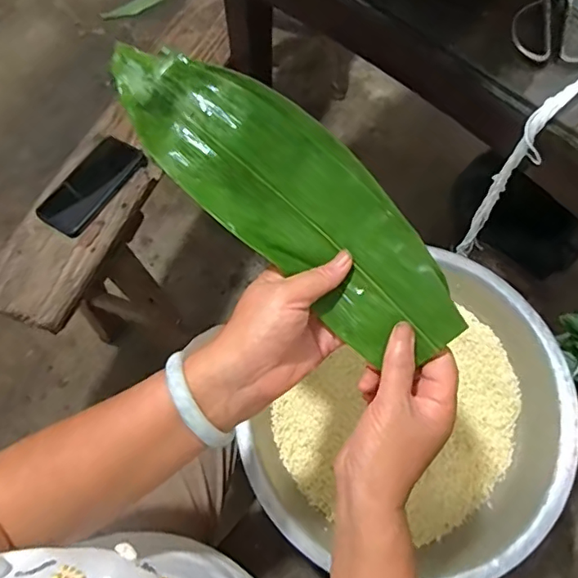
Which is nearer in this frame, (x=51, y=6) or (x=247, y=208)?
(x=247, y=208)

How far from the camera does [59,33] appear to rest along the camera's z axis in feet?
5.152

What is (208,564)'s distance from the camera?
485mm

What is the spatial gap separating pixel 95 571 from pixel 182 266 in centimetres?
100.2

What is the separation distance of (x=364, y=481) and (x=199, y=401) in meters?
0.124

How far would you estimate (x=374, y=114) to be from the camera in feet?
4.624

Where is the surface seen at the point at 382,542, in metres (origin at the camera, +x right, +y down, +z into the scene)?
(0.061, 0.163, 0.357)

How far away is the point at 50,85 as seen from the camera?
1.502 meters

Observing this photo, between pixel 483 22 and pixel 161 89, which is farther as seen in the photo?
pixel 483 22

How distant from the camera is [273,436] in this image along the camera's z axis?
0.632 metres

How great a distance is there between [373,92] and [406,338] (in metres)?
1.182

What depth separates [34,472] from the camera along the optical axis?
1.247ft

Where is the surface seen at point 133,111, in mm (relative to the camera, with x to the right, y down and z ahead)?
(-115, -133, 391)

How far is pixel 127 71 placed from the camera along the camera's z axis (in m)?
0.391

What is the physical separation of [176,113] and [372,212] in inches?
6.49

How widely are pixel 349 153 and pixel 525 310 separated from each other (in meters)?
0.340

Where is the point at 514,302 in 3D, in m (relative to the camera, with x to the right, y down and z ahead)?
(0.265, 0.013, 0.617)

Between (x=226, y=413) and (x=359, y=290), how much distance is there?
0.427ft

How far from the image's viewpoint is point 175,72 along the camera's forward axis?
0.387 m

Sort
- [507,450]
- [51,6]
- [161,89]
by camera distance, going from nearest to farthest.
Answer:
[161,89]
[507,450]
[51,6]

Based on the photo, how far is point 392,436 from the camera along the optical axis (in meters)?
0.364

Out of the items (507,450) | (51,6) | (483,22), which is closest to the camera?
(483,22)
